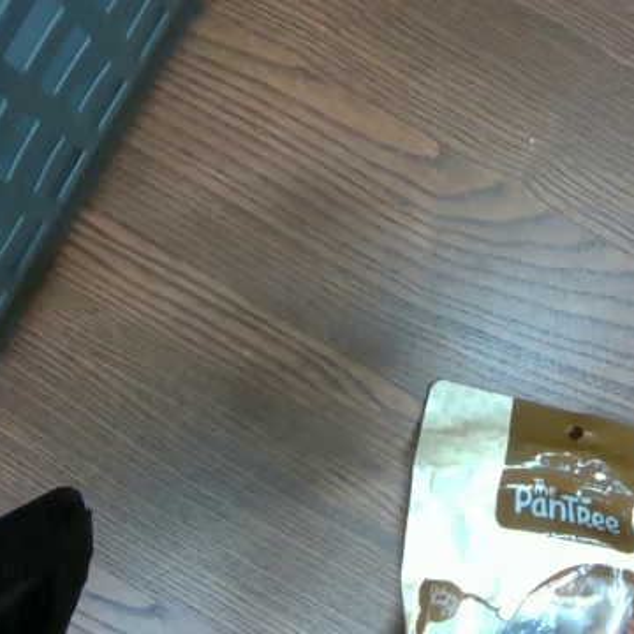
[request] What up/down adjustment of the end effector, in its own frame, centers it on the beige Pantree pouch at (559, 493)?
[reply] 130 millimetres down
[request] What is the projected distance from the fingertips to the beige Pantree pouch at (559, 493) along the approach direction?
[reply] around 145 millimetres
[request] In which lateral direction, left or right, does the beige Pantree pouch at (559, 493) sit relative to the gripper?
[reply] right
